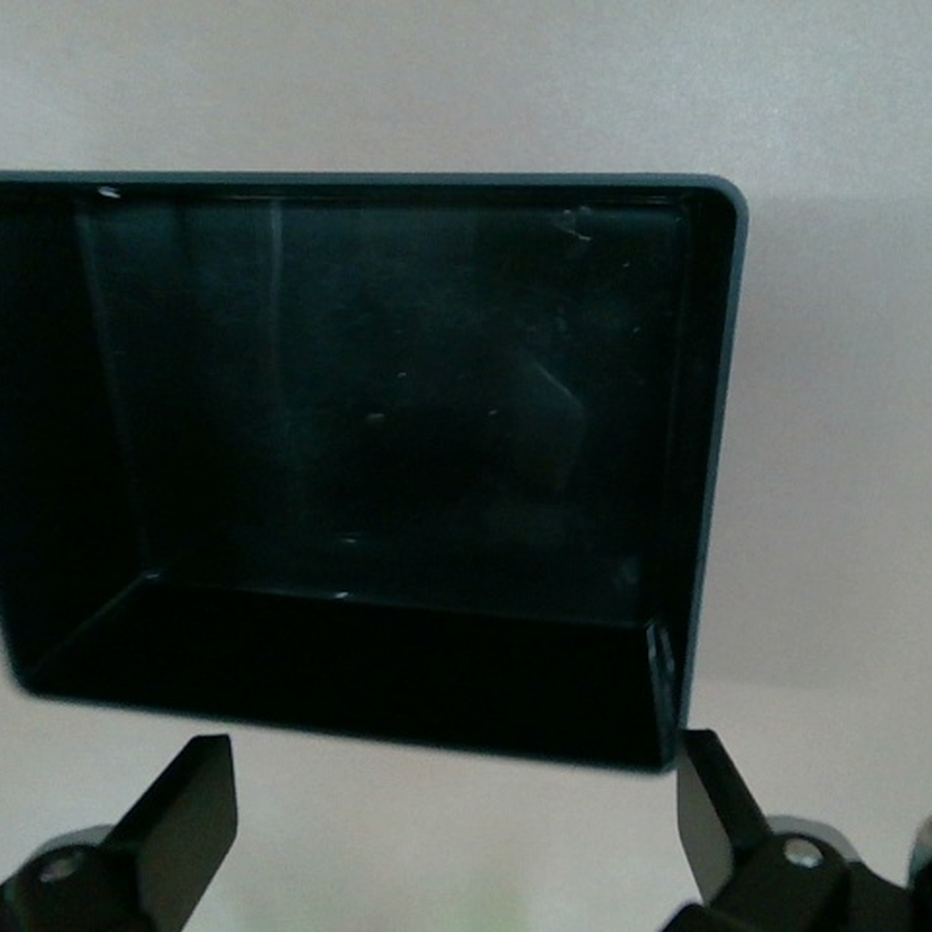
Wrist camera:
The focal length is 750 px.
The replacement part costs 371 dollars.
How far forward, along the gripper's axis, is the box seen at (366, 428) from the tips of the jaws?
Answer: Approx. 24.8 cm
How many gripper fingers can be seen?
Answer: Two gripper fingers can be seen.
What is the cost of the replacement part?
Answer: 371 dollars
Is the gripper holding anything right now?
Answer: No, the gripper's jaws are open and nothing is held between them.
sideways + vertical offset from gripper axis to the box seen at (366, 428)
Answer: Left: 6.2 cm; up: 5.3 cm
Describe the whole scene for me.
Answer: A dark, rectangular open container with rounded corners sits on a plain, pale surface. Its inside looks empty apart from some scuffs and small light specks. Two dark gripper fingers reach in from the bottom of the view.
